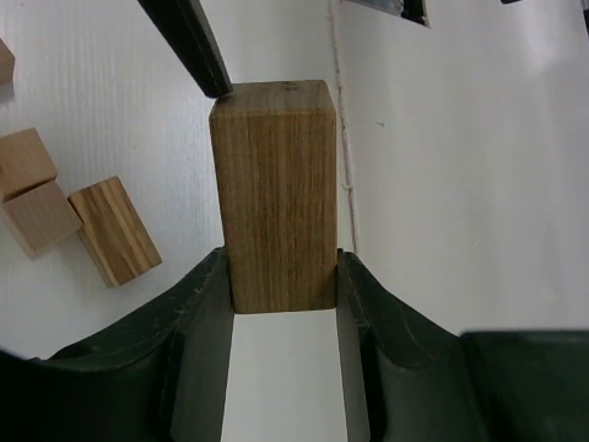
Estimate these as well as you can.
Which is nearer to the camera, would you say: point (201, 429) or point (19, 117)? -> point (201, 429)
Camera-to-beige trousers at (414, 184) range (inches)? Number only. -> not in view
Where in the image can you see a long block? -> (275, 192)
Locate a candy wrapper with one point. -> no candy wrapper in this image
